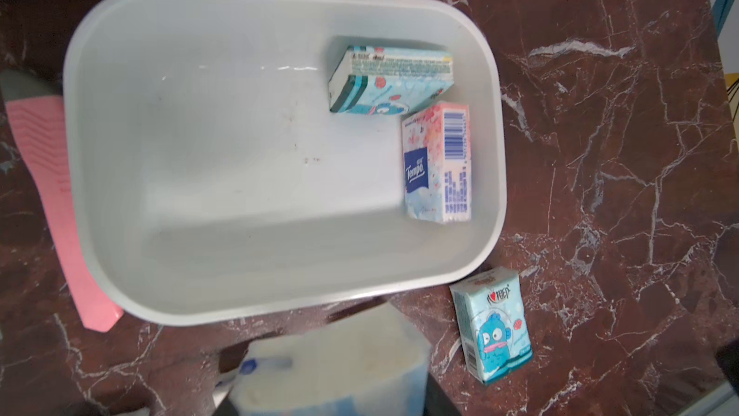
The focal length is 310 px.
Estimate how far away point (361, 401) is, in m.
0.072
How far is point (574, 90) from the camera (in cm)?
30.1
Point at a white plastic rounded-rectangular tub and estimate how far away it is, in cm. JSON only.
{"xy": [240, 212], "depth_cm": 22.5}
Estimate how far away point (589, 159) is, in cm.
30.6
